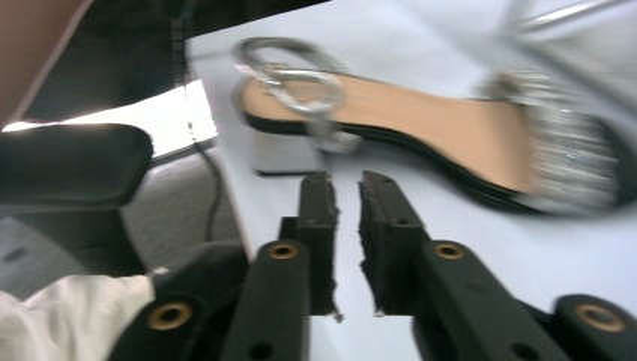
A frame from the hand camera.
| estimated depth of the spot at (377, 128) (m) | 0.19 |
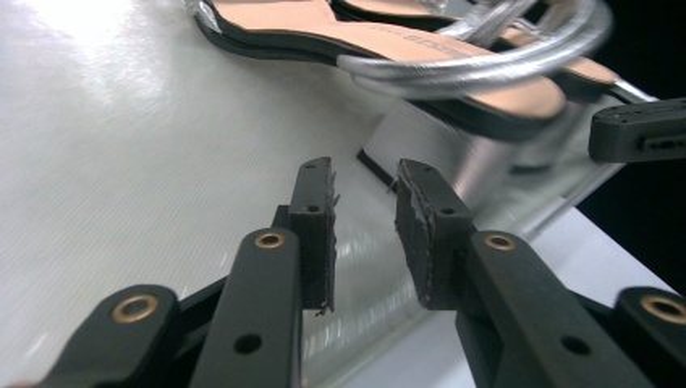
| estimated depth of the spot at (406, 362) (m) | 0.29 |
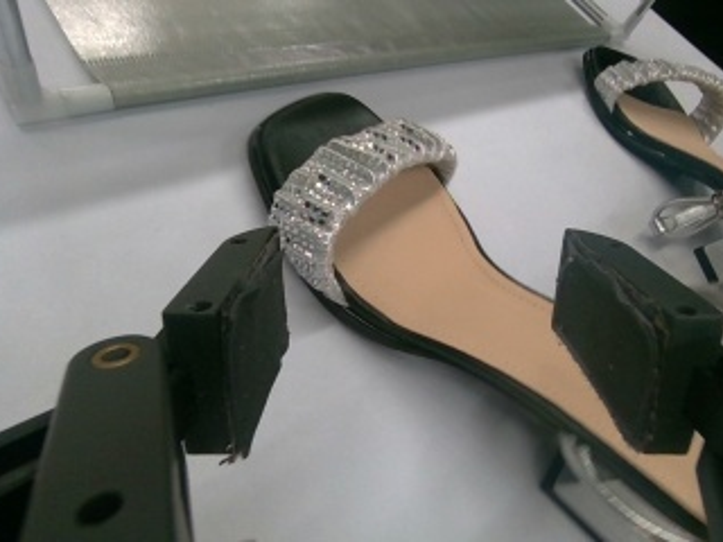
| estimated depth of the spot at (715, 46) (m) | 0.55 |
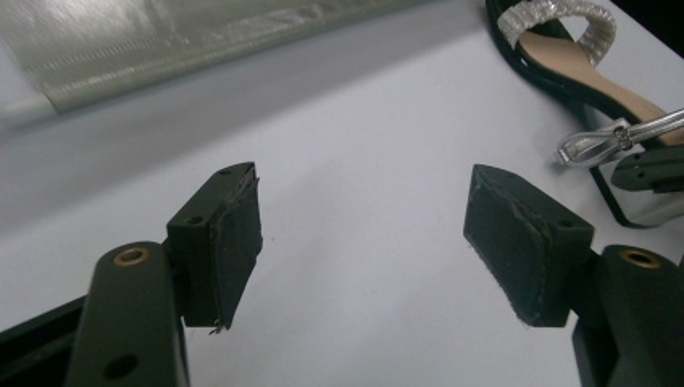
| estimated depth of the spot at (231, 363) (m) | 0.14 |
